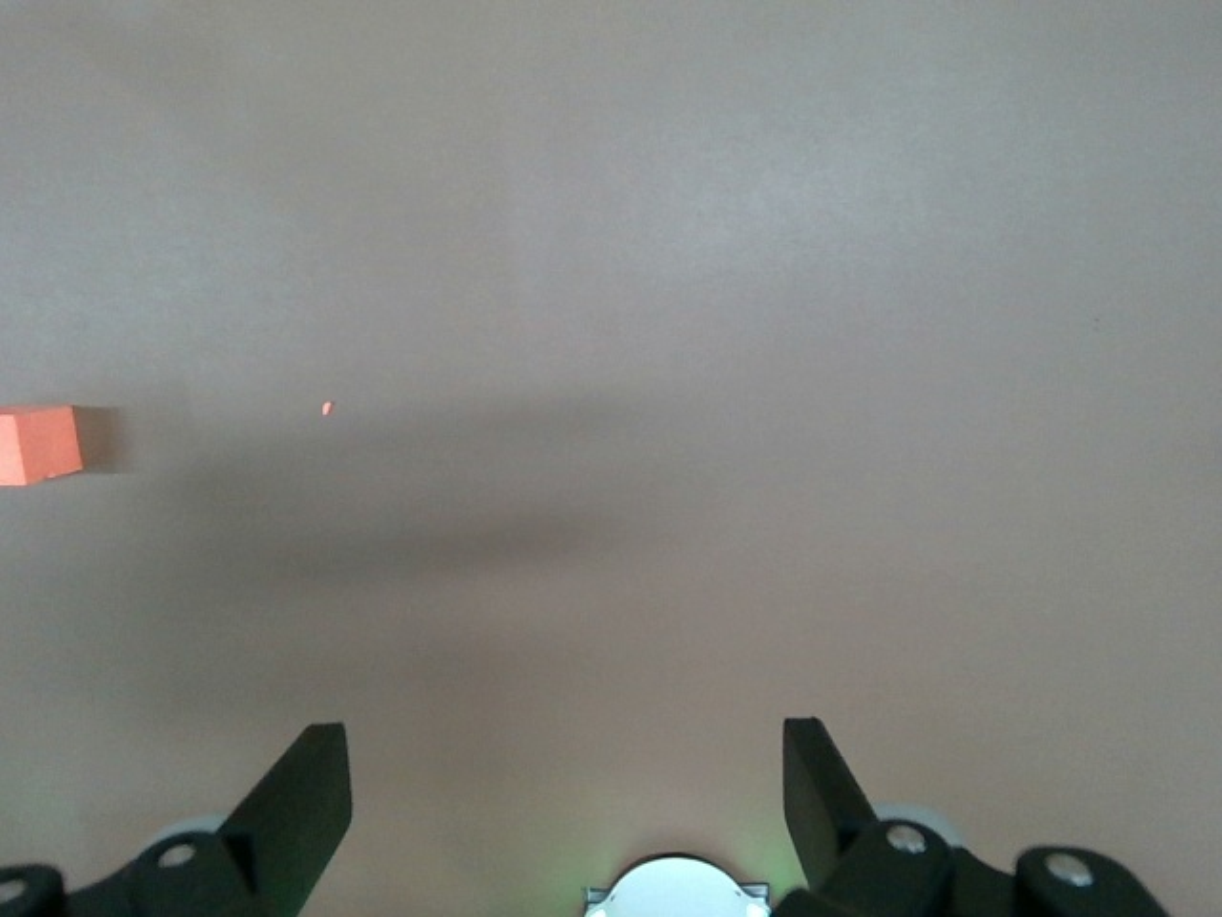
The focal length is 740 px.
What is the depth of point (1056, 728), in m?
0.675
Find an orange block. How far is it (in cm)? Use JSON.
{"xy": [41, 447], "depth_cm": 62.2}
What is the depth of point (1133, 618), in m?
0.647
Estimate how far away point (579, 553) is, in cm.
66.4
